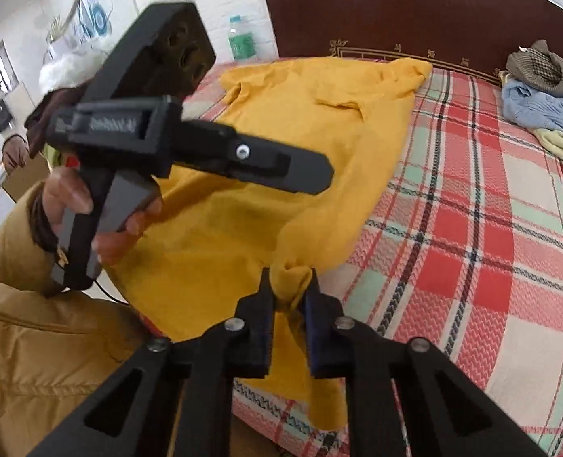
Compute the norm of the vector from the spot at pixel (206, 250) to the spot at pixel (246, 325).
1) 0.131 m 2) 0.221 m
1)

Please tell me the depth of the spot at pixel (396, 234) as seen from the camera.
1) 0.341 m 2) 0.175 m
2)

Please report the distance between the lens and the spot at pixel (358, 16).
1) 0.357 m 2) 0.195 m 3) 0.651 m
1)

Which of the two, the spot at pixel (336, 223) or the spot at pixel (404, 114), is further from the camera?
1) the spot at pixel (404, 114) 2) the spot at pixel (336, 223)
1)

